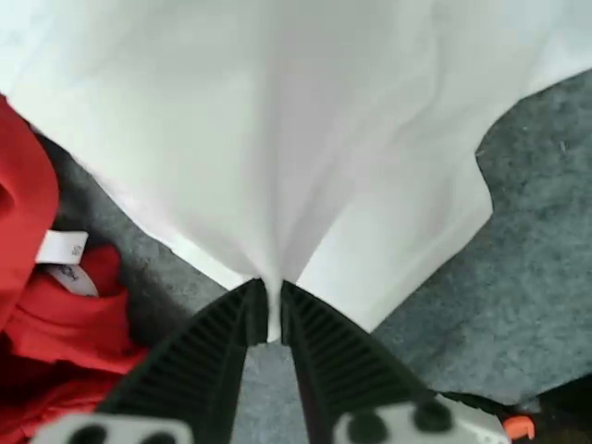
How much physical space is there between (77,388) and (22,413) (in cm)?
2.3

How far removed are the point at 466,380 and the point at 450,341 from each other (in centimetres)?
3.5

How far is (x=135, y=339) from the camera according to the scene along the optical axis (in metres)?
0.21

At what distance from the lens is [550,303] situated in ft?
0.72

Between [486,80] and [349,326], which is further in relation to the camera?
[486,80]

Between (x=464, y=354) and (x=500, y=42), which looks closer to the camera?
(x=500, y=42)

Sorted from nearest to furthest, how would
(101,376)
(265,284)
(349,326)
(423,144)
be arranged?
(349,326), (265,284), (423,144), (101,376)

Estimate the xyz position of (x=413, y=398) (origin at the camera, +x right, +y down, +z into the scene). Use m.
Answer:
(0.023, 0.034, 0.080)

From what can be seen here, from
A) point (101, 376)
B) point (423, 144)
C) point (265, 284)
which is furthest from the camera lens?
point (101, 376)

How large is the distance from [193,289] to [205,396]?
121 millimetres

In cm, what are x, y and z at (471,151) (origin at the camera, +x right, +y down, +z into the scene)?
(7.2, -2.9, 16.9)

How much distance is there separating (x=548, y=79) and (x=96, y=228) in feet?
0.64

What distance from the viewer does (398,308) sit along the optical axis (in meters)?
0.22

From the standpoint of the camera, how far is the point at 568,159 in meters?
0.18

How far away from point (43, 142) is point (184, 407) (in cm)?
13.1

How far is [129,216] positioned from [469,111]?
0.472 ft

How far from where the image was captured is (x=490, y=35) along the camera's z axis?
147mm

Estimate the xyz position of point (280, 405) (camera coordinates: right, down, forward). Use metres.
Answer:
(-0.008, 0.106, 0.242)

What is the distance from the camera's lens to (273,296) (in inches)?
5.26

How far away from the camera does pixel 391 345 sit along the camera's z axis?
228mm

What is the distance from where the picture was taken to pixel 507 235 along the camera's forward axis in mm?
198

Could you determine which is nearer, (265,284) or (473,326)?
(265,284)

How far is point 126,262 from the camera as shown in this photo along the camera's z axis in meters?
0.19
